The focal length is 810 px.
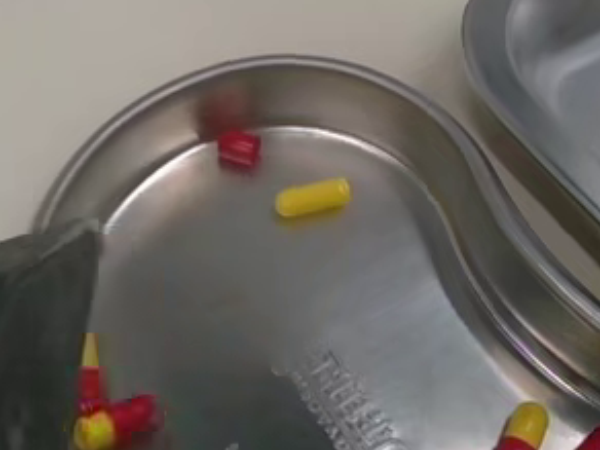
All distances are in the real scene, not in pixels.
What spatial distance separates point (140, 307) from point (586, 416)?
0.107 meters

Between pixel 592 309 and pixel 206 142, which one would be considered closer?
pixel 592 309

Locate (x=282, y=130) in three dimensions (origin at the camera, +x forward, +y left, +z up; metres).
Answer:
(0.225, 0.005, 0.027)

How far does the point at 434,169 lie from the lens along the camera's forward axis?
0.690 feet

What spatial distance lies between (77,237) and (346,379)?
0.111 m

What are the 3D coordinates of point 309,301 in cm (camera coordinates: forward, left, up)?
(20.4, -0.2, -1.9)

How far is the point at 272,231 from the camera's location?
213 millimetres

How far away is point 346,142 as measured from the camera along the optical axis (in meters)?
0.222

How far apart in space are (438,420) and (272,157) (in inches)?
3.24

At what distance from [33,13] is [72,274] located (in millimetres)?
198

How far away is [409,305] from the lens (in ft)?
0.660

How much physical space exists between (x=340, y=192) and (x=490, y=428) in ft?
0.226

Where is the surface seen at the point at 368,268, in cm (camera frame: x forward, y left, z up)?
(20.7, -1.8, -1.1)

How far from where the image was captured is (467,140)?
0.203m

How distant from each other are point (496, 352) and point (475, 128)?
0.196 ft

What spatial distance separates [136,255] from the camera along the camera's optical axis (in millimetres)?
207

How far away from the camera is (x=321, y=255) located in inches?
8.25

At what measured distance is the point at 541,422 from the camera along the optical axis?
180 millimetres

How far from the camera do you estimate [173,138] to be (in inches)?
8.63
